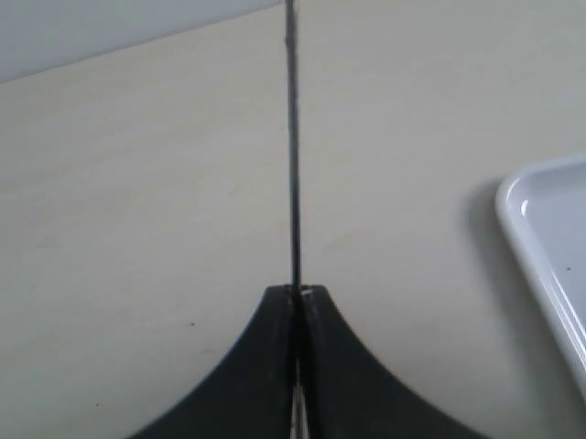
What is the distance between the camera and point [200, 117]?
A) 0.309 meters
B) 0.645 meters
A
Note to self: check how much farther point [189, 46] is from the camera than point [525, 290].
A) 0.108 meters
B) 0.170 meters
A
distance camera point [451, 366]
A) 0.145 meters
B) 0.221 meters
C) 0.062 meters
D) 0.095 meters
B
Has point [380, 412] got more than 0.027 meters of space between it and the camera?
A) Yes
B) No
A
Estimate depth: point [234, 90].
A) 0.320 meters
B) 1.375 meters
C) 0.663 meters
A
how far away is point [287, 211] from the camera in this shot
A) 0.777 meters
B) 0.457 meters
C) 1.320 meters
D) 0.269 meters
D
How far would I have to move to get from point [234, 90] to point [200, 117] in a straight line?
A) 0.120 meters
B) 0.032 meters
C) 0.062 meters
B
